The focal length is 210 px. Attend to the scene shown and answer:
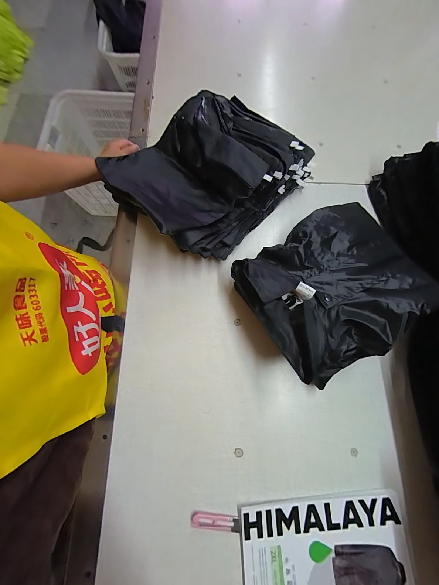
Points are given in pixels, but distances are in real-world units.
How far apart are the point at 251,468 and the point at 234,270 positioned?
0.374m

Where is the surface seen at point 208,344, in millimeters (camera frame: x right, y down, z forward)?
(-22, 109, 432)

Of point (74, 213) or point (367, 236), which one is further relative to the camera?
point (74, 213)

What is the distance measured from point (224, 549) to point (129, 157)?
0.792m

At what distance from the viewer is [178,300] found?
45.1 cm

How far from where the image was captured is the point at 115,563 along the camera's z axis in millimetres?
341

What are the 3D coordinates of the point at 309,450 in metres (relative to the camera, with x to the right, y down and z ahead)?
(0.172, 0.302, 0.393)

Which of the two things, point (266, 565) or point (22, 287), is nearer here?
point (22, 287)

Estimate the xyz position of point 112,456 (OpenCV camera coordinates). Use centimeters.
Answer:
(-19.6, 30.2, 37.8)

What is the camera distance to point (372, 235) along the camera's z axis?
41.9 cm

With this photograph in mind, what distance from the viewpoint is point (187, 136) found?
47.5 centimetres

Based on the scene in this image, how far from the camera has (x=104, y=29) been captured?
45.83 inches

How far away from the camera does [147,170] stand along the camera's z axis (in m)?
0.469

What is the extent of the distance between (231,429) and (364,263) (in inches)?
16.05

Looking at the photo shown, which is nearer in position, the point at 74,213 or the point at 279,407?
the point at 279,407

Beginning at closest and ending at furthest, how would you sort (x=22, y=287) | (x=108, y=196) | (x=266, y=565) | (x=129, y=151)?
(x=22, y=287) → (x=266, y=565) → (x=129, y=151) → (x=108, y=196)

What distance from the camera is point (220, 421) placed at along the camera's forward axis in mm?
401

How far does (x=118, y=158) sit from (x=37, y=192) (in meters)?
0.177

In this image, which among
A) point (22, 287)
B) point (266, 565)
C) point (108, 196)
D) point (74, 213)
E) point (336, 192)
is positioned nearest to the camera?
point (22, 287)

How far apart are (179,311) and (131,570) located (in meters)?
0.435

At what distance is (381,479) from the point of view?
384mm

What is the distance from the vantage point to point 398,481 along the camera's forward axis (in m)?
0.387

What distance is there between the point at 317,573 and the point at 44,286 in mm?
602
